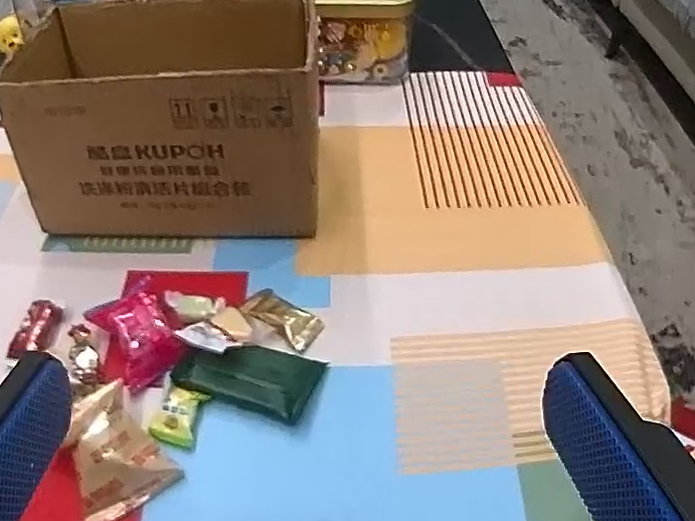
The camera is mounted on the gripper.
Prompt: If an opening were sized for the brown cardboard box located at [150, 117] but the green packet located at [262, 380] needed to pass through, would it be too narrow or too wide?
Response: Too wide.

Prompt: If a slot were cut just big enough for the green packet located at [262, 380] to pass through lying flat, could the brown cardboard box located at [150, 117] also pass through it?
Response: No.

